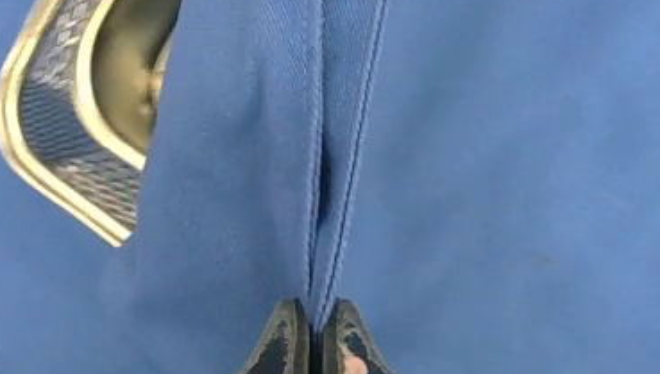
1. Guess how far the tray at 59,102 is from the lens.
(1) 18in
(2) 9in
2
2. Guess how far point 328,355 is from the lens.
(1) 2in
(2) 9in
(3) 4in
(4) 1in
3
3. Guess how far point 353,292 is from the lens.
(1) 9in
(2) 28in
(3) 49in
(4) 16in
1
